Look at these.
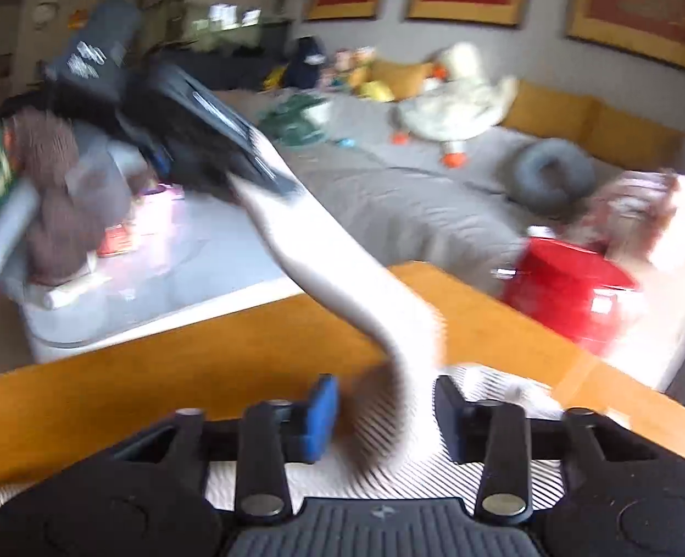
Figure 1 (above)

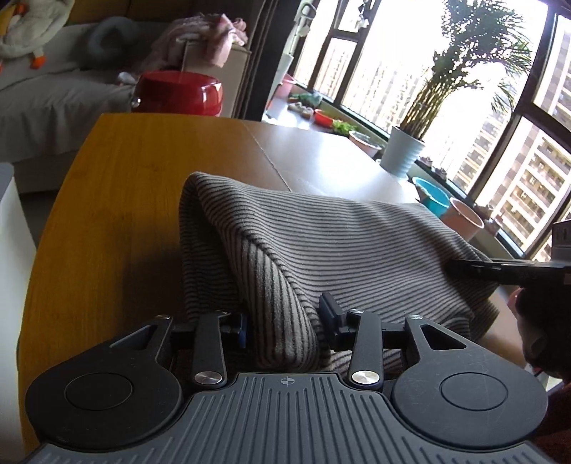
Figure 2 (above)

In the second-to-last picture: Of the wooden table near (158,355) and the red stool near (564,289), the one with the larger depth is the red stool.
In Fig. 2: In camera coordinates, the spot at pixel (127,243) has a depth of 18.4 centimetres.
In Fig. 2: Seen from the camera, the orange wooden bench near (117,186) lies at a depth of 22.9 centimetres.
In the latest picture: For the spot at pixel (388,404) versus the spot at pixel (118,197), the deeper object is the spot at pixel (118,197).
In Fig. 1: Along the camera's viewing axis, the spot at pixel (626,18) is 113.9 centimetres out.
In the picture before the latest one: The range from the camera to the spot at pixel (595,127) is 133.5 centimetres.
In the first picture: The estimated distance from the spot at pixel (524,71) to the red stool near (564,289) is 144.4 centimetres.
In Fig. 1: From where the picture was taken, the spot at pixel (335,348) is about 36.0 centimetres away.
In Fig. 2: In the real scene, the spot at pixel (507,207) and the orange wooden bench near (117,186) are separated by 223.7 centimetres, point to point.
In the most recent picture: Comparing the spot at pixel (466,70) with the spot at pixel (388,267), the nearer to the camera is the spot at pixel (388,267).
